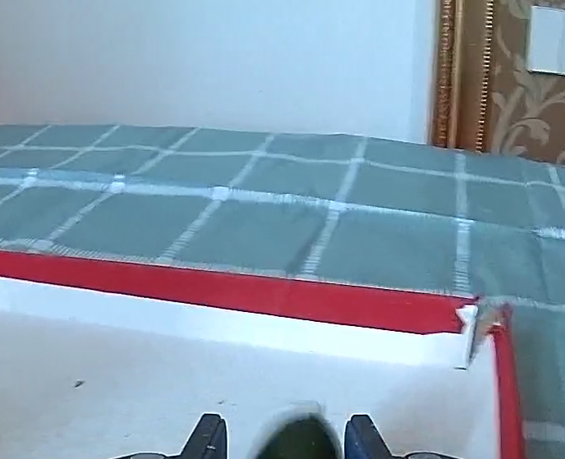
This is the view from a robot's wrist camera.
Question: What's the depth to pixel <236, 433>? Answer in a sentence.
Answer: The scene depth at pixel <236, 433> is 23.5 cm.

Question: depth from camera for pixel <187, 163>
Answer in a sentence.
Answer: From the lens, pixel <187, 163> is about 53.8 cm away.

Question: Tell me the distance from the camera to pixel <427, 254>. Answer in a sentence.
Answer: From the lens, pixel <427, 254> is about 38.3 cm away.

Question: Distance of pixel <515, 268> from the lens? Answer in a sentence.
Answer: Looking through the camera, pixel <515, 268> is about 36.5 cm away.

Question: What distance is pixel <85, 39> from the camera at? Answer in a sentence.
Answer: The estimated depth of pixel <85, 39> from the camera is 81.4 cm.

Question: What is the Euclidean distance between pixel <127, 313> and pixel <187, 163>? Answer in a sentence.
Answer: The distance from pixel <127, 313> to pixel <187, 163> is 26.1 cm.

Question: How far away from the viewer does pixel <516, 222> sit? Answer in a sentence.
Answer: Pixel <516, 222> is at a depth of 42.5 cm.

